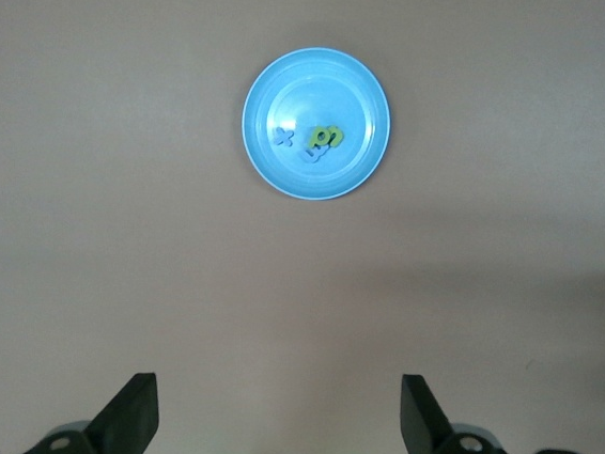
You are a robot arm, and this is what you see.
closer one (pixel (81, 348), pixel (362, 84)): Pixel (362, 84).
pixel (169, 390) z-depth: 0.663 meters.
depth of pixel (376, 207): 0.603 meters.
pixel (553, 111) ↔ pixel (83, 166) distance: 0.671 meters.
